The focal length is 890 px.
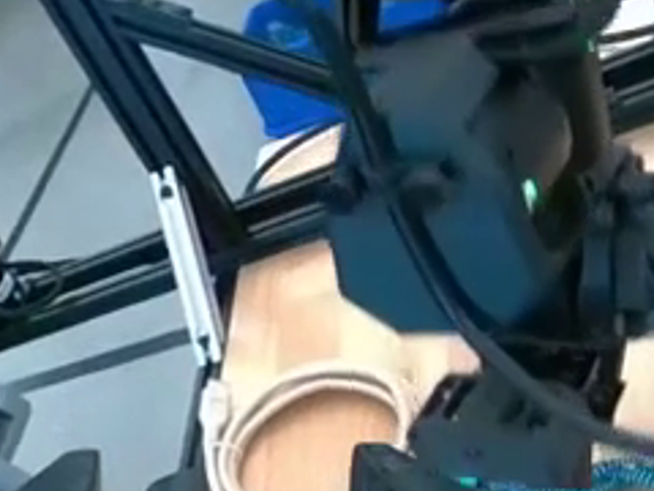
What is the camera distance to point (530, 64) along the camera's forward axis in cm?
28.7

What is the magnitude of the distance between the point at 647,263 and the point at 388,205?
118 millimetres

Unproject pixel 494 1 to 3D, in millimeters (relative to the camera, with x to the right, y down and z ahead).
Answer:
(47, -71, 282)

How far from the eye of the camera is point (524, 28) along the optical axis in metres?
0.279

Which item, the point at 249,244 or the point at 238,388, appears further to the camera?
the point at 249,244

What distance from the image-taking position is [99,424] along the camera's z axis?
2.060 metres

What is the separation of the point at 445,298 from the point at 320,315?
368mm

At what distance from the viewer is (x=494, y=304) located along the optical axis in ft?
0.907

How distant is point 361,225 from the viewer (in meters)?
0.270

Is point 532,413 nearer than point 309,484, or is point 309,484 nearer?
point 532,413

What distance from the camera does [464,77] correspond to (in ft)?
0.888

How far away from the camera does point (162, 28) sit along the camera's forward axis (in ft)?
2.001

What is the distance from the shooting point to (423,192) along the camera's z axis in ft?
0.849

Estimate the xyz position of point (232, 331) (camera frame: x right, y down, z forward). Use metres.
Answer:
(-0.072, 0.065, 0.663)

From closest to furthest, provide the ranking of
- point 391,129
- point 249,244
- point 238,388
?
point 391,129 < point 238,388 < point 249,244

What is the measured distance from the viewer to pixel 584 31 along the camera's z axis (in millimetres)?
283

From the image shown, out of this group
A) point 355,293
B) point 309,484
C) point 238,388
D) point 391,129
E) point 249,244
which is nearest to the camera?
point 391,129

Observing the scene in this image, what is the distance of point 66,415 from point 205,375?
64.92 inches

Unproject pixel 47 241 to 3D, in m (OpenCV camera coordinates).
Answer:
(-0.997, -0.021, 3.049)

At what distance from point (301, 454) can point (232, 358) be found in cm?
12.4

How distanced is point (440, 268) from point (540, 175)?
4.0 cm

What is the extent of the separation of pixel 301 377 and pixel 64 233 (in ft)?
8.681

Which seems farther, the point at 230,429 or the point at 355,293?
the point at 230,429
